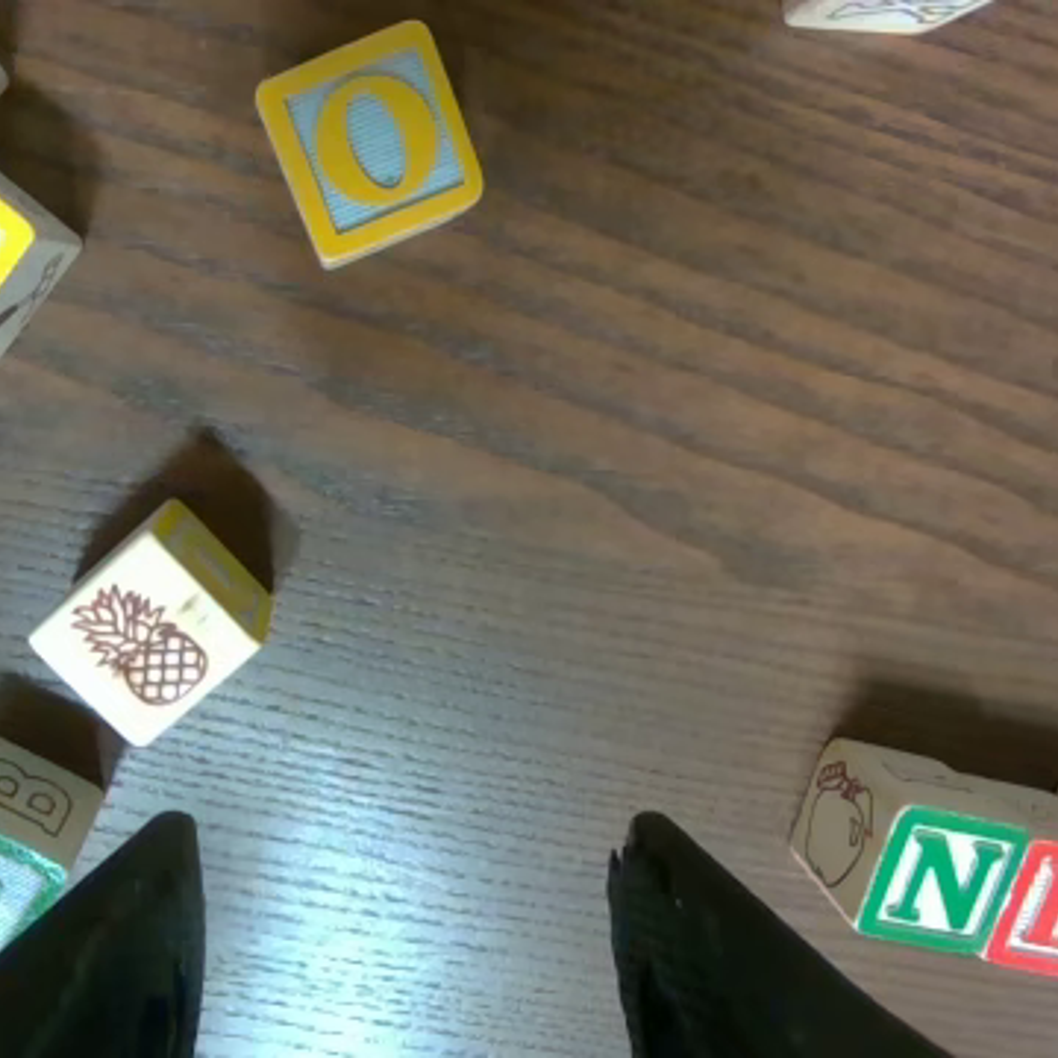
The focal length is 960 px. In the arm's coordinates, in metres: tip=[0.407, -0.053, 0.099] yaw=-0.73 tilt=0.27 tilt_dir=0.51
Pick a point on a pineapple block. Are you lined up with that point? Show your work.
Pineapple block: pixel (154, 630)
Where the gripper would land: (350, 591)
Gap right in the image ≈ -0.036 m
Gap up in the image ≈ 0.001 m
Image right, in the arm's axes = (cos(yaw), sin(yaw)) = (cos(-0.73), sin(-0.73)) = (0.745, -0.667)
Image up, in the arm's axes = (-sin(yaw), cos(yaw)) = (0.667, 0.745)
Move = gap right × image right + gap up × image up = -0.036 × (0.745, -0.667) + 0.001 × (0.667, 0.745) = (-0.026, 0.025) m
Goal = tip + move = (0.407, -0.053) + (-0.026, 0.025) = (0.381, -0.028) m
Distance to move = √((-0.026)² + 0.025²) = 0.036 m
Lined up (within 0.02 m)? 0.036 ≥ 0.02, so no
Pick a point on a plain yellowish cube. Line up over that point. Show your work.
Plain yellowish cube: pixel (365, 121)
Where the gripper would land: (350, 591)
Gap right in the image ≈ 0.001 m
Gap up in the image ≈ 0.086 m
Image right, in the arm's axes = (cos(yaw), sin(yaw)) = (cos(-0.73), sin(-0.73)) = (0.745, -0.667)
Image up, in the arm's axes = (-sin(yaw), cos(yaw)) = (0.667, 0.745)
Move = gap right × image right + gap up × image up = 0.001 × (0.745, -0.667) + 0.086 × (0.667, 0.745) = (0.058, 0.063) m
Goal = tip + move = (0.407, -0.053) + (0.058, 0.063) = (0.465, 0.010) m
Distance to move = √(0.058² + 0.063²) = 0.086 m
Lined up already (within 0.02 m)? 0.086 ≥ 0.02, so no
